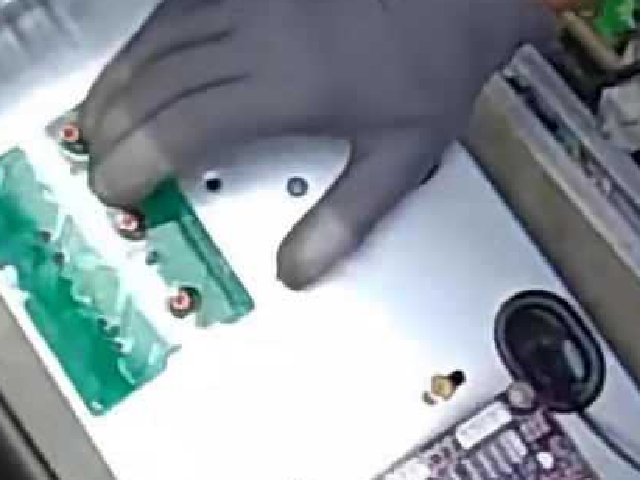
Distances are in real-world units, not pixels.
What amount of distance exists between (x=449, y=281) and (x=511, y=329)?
0.029 m

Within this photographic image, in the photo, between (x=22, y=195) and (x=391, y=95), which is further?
(x=22, y=195)

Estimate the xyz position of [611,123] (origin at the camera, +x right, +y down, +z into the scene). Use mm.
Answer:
(153, -61, 630)

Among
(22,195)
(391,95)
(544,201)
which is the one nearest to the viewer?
(391,95)

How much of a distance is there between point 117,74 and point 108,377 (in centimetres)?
11.2

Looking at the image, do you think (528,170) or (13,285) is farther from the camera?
(528,170)

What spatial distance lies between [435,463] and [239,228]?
0.117m

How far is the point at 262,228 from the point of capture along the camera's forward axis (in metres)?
0.467

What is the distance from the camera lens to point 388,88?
1.365ft

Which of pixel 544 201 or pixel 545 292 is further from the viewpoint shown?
pixel 544 201

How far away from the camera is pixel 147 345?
454 mm

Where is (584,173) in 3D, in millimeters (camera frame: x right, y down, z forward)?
(141, -35, 641)

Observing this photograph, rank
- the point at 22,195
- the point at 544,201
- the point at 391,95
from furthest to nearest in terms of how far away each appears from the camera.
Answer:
the point at 544,201, the point at 22,195, the point at 391,95

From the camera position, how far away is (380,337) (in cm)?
45.6

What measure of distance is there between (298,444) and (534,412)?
89 mm

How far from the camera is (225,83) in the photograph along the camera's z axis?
0.415 metres

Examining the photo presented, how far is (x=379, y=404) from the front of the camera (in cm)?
45.4

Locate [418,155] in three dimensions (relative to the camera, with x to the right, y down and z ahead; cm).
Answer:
(3.5, -3.0, 42.9)

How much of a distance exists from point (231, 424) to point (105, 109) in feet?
0.414

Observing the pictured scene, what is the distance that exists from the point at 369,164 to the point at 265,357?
86 millimetres

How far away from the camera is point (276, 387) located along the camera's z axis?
0.457 metres

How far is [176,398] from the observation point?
454mm

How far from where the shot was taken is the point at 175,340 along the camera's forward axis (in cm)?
45.6
